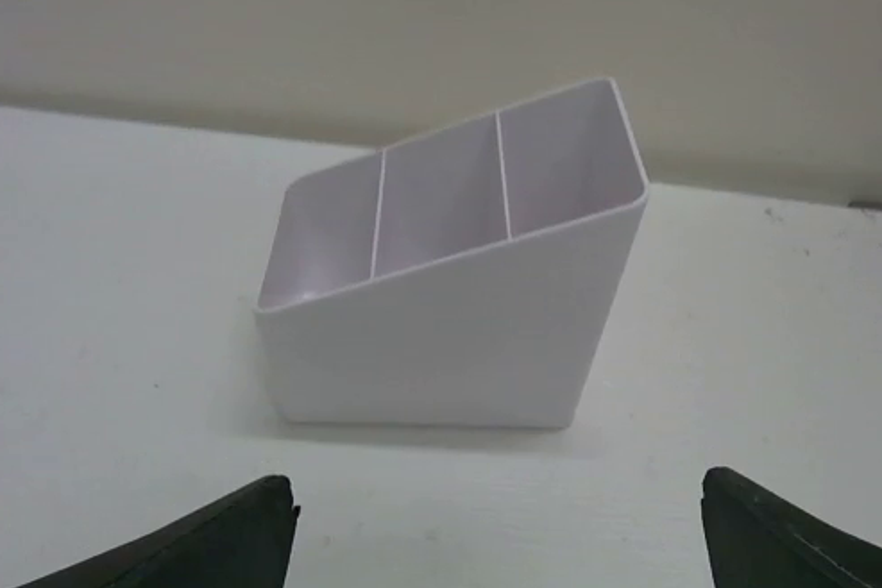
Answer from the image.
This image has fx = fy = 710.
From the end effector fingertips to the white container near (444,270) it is 0.141 m.
